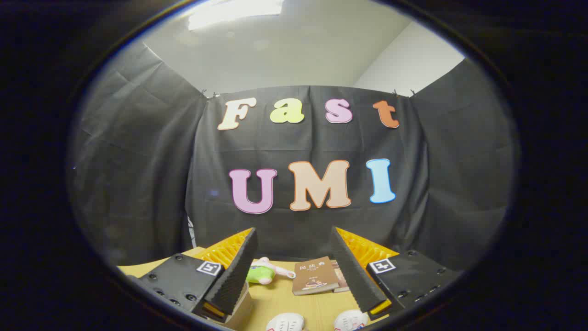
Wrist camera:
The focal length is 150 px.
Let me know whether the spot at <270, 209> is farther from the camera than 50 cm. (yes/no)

Yes.

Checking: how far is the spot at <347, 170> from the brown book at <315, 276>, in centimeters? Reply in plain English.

The distance separating the spot at <347, 170> and the brown book at <315, 276> is roughly 73.7 cm.

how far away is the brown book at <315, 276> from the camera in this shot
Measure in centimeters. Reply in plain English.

From where the picture was taken, the brown book at <315, 276> is about 47.2 cm away.

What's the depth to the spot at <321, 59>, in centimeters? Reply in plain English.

From the lens, the spot at <321, 59> is about 204.2 cm away.

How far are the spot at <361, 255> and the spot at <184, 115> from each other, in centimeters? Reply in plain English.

The distance of the spot at <361, 255> from the spot at <184, 115> is about 145.0 cm.

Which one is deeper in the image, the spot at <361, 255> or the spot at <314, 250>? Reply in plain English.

Between the spot at <314, 250> and the spot at <361, 255>, the greater distance from the camera belongs to the spot at <314, 250>.

